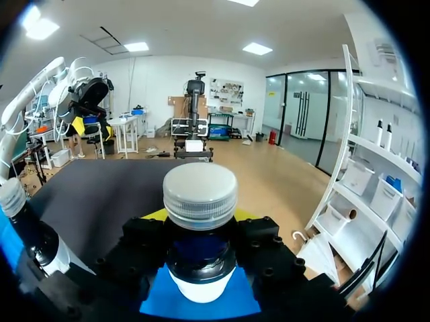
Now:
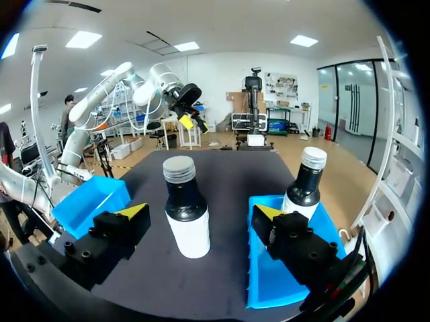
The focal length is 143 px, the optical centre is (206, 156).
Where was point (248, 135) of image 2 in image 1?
[186, 141]
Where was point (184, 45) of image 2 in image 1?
[134, 46]
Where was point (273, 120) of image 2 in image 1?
[214, 125]
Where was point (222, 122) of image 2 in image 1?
[162, 127]
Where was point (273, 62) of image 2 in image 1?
[220, 68]
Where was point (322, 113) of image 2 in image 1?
[267, 118]
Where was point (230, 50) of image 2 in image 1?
[179, 54]
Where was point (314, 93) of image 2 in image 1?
[260, 100]
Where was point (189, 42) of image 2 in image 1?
[139, 42]
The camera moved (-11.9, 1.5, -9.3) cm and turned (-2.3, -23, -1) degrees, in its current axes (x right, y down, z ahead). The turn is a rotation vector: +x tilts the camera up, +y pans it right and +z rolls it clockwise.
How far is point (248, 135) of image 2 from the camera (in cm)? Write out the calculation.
In image 1: (186, 141)
Lens distortion: small
With the camera's turn undone = (186, 141) rotated by (2.3, 23, 1) degrees = (245, 135)
Shift in x = 245 - 248 = -3 px, too small to triangulate
Depth by eye ≈ 248.6 cm
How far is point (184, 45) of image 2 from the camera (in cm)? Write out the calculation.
In image 1: (134, 46)
Lens distortion: too large to triangulate
Depth by eye ≈ 287.5 cm
